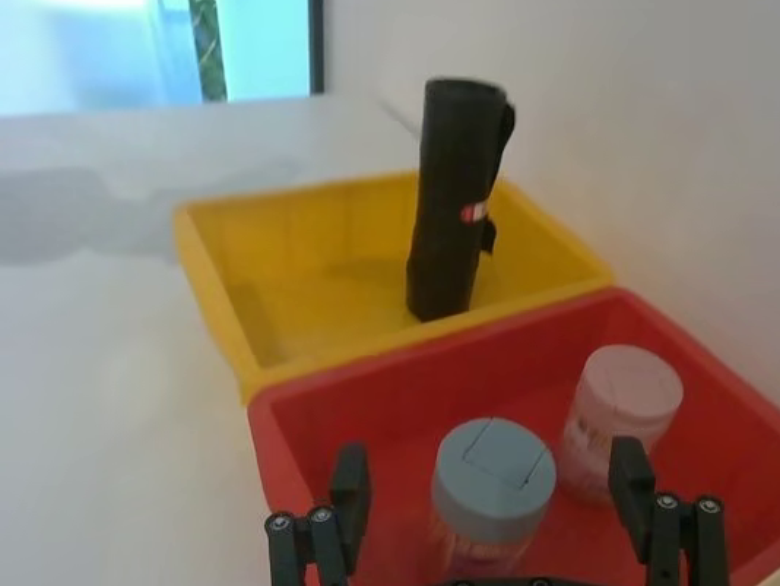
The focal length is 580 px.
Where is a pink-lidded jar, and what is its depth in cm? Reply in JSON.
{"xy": [628, 395], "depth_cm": 27.3}
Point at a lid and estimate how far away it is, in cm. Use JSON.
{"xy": [494, 469], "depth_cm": 23.1}
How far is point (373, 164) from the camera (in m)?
0.59
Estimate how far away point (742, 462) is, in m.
0.31
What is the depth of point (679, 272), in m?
0.41
